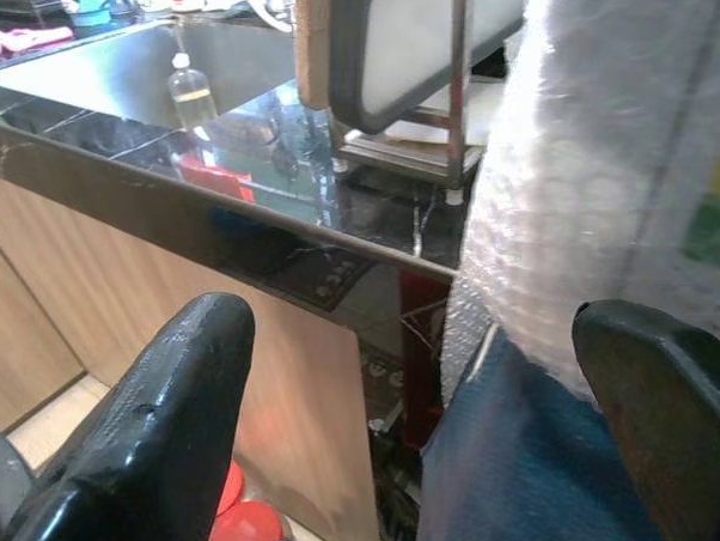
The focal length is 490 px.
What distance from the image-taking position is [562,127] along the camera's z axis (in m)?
0.089

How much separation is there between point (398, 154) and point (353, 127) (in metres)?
0.102

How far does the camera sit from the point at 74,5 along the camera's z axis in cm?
106.5

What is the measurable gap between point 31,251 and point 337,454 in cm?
66.0

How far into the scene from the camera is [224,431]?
0.258ft

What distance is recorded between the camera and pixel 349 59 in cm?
25.1

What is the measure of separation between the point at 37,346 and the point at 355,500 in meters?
0.719

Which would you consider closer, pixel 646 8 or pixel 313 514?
pixel 646 8

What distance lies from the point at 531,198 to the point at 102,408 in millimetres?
89

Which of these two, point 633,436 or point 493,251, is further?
point 493,251

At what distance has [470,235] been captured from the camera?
143 mm

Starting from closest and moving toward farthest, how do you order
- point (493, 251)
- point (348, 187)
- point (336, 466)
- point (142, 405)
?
point (142, 405) < point (493, 251) < point (348, 187) < point (336, 466)

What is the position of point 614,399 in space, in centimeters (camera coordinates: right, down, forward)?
(4.7, 2.4, 8.8)

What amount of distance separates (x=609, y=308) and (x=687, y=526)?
0.039m

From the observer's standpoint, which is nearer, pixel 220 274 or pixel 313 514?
pixel 220 274

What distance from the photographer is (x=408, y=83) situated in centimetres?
30.3

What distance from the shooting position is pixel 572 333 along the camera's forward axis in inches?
4.34

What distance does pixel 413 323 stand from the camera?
0.370 m

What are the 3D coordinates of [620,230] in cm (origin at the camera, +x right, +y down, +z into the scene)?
(4.9, -0.8, 9.1)

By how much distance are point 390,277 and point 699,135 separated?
283 mm

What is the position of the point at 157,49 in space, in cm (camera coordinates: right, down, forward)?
(-44.2, -48.2, 106.0)

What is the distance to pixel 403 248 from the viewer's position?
1.113 feet

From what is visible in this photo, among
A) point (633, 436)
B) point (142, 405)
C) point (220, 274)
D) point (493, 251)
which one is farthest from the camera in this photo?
point (220, 274)
